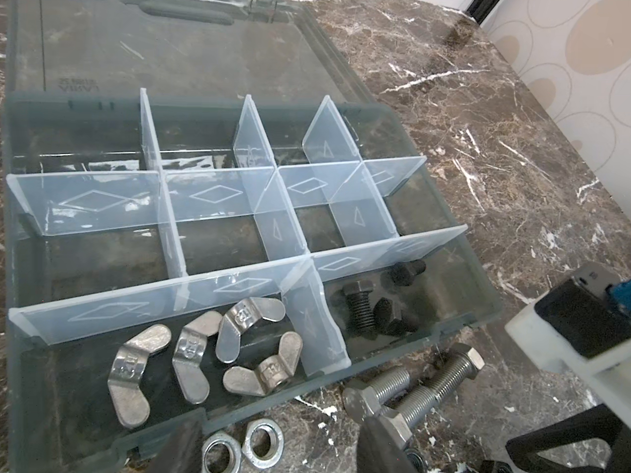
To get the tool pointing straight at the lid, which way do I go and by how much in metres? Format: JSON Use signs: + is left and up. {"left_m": 0.150, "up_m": 0.116}
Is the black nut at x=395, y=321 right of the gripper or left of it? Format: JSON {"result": "right"}
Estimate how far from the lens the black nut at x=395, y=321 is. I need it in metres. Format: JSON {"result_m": 0.244}
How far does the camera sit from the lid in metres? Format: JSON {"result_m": 0.309}
